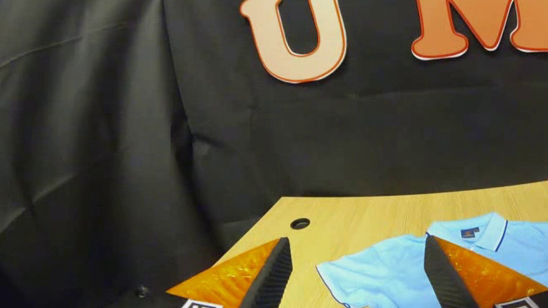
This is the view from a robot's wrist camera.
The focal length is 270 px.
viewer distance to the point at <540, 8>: 24.1cm
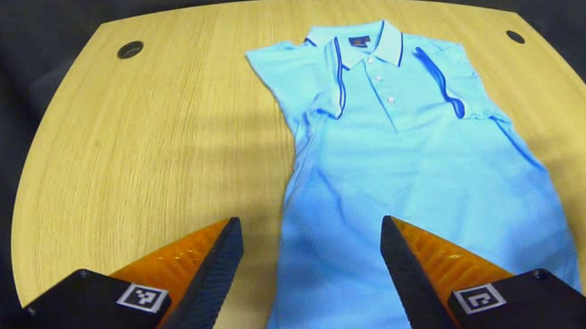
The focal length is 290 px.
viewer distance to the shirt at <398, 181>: 30.5cm
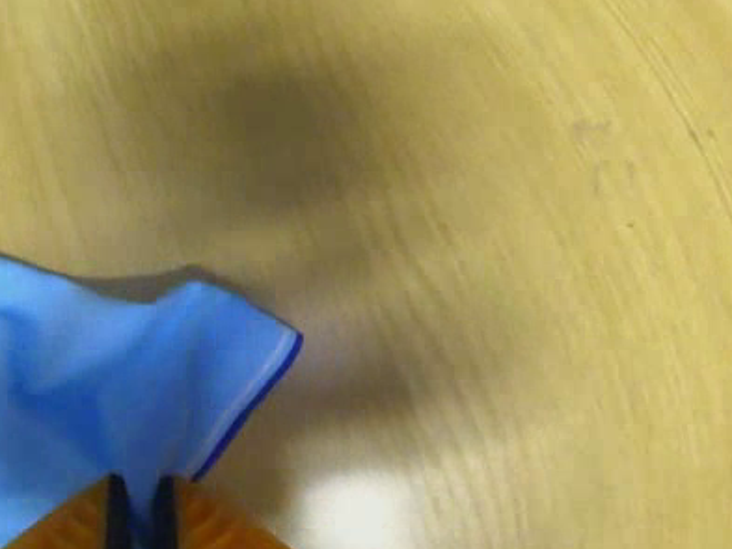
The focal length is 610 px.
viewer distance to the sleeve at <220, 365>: 13.8cm
